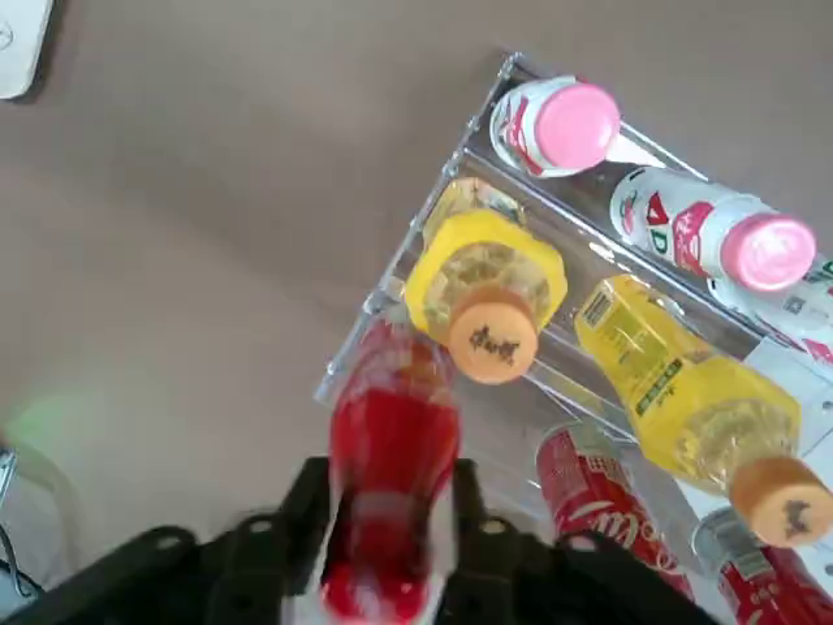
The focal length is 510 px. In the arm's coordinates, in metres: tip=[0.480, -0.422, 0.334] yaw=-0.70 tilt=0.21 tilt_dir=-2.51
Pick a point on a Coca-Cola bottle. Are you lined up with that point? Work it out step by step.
Coca-Cola bottle: at (392, 449)
Spot straight below the gripper: (392, 483)
Gap right in the picture ~ 0.001 m
Gap up in the picture ~ 0.017 m
Picture right, in the arm's axes = (cos(yaw), sin(yaw)) = (cos(-0.70), sin(-0.70)) = (0.765, -0.644)
Picture up, in the arm's axes = (-sin(yaw), cos(yaw)) = (0.644, 0.765)
Move = gap right * picture right + gap up * picture up = 0.001 * (0.765, -0.644) + 0.017 * (0.644, 0.765) = (0.012, 0.012) m
Goal = tip + move = (0.480, -0.422) + (0.012, 0.012) = (0.492, -0.410) m
Length of the move = sqrt(0.012**2 + 0.012**2) = 0.017 m
Lined up (within 0.02 m)? 0.017 < 0.02, so yes
